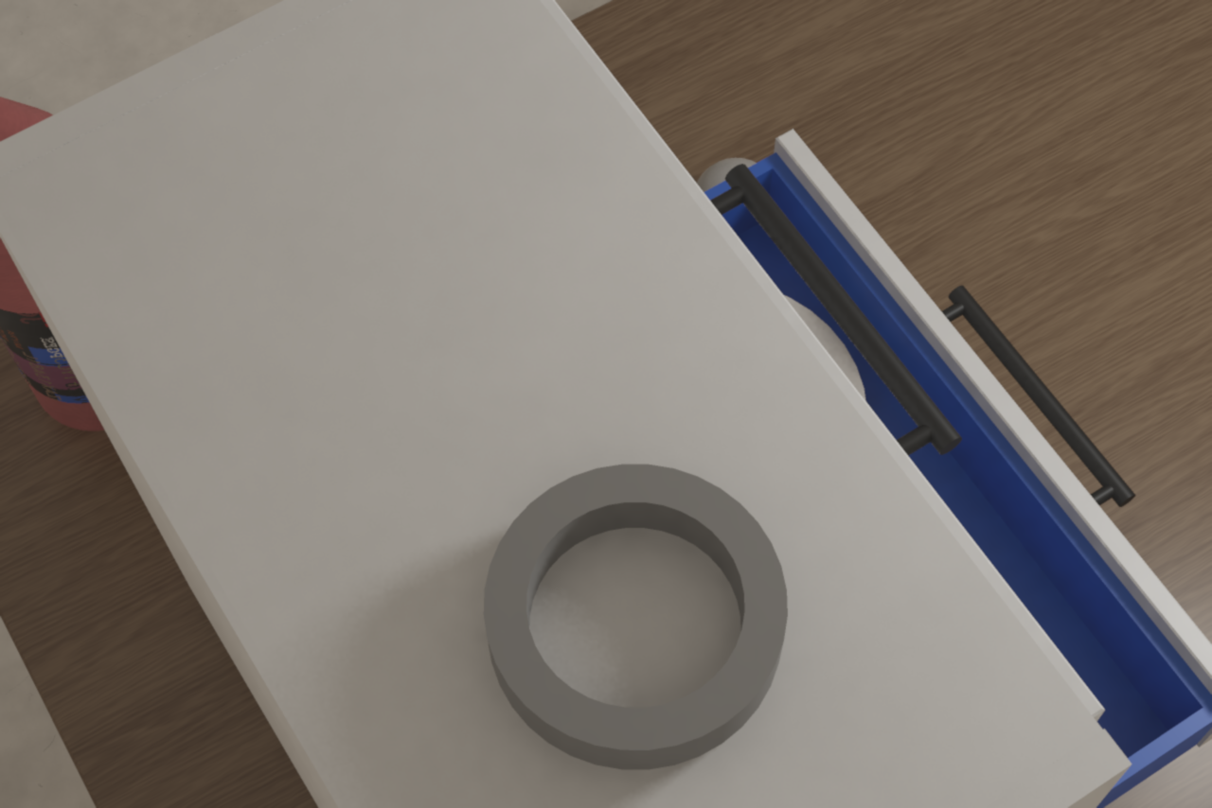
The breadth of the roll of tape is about 10.5 centimetres.
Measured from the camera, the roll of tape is 71.9 centimetres away.
